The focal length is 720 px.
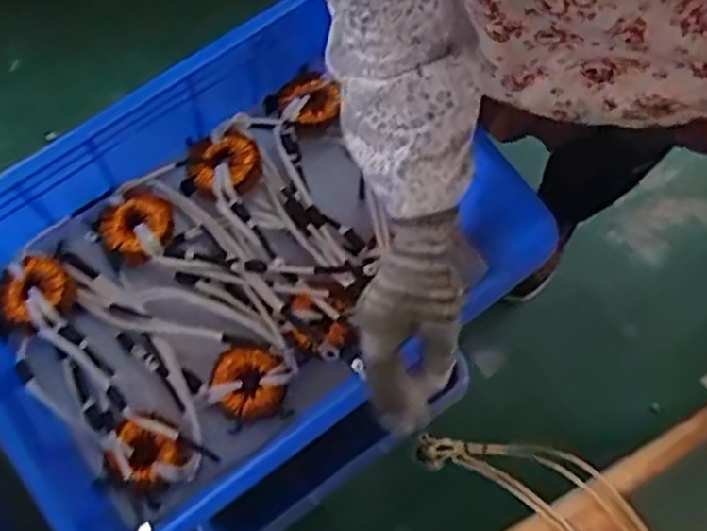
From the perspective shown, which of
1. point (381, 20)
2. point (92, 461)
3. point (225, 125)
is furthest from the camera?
point (225, 125)

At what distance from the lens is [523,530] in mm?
491

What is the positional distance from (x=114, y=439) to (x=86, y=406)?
54 millimetres

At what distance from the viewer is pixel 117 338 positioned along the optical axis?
0.865 meters

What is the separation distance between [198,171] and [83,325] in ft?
0.799

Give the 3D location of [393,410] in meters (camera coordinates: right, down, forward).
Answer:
(0.026, 0.100, 0.509)

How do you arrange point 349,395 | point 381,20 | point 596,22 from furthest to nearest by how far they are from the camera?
point 349,395
point 596,22
point 381,20

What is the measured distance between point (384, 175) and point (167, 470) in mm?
533

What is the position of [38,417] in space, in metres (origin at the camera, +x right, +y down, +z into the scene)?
(-0.365, 0.176, 0.797)

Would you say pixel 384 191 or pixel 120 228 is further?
pixel 120 228

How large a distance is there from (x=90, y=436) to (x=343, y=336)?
330 millimetres

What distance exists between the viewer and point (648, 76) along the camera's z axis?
27.56 inches

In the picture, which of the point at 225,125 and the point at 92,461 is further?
the point at 225,125

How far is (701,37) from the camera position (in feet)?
1.989

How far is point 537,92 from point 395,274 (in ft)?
1.179

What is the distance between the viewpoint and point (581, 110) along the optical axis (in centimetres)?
76.1

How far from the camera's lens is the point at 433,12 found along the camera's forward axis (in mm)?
465

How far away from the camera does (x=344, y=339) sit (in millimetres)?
910

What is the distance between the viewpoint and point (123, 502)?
83.8cm

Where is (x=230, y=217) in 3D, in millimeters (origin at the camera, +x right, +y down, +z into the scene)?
(-161, -62, 916)

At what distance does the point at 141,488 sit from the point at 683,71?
0.728 metres

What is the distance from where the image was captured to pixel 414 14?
457mm

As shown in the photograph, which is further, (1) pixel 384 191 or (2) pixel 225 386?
(2) pixel 225 386
